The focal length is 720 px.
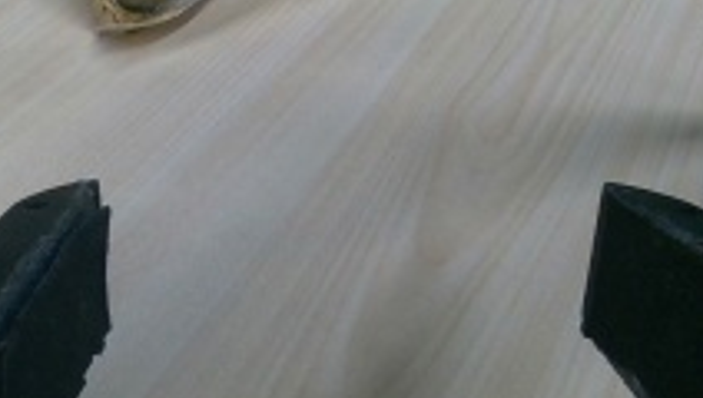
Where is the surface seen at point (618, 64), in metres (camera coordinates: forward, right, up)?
(0.251, 0.089, 0.046)

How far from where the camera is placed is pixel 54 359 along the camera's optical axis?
78 mm

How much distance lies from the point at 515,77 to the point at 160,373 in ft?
0.48

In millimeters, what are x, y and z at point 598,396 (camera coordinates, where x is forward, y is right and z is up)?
(172, 56, -45)

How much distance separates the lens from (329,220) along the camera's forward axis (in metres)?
0.19

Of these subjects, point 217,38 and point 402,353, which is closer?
point 402,353

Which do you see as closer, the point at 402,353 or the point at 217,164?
the point at 402,353

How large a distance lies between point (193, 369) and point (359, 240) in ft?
0.18

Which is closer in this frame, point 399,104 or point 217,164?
point 217,164

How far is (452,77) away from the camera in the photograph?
0.23 meters

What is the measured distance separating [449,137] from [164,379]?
10.8 cm

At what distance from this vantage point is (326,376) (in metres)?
0.16

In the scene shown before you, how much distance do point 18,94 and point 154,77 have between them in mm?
39

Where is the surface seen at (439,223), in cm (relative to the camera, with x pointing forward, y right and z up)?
(19.5, 2.3, -0.6)

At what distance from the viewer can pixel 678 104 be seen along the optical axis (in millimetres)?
243

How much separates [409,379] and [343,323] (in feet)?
0.07

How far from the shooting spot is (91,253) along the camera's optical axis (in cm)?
9.0

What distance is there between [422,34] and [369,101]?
0.129 feet

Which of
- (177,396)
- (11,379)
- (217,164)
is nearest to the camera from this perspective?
(11,379)

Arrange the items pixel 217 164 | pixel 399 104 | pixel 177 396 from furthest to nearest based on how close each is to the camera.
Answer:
pixel 399 104 > pixel 217 164 > pixel 177 396

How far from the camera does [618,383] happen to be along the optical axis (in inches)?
6.90

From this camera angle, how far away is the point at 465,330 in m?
0.18

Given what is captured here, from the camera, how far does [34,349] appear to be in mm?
73
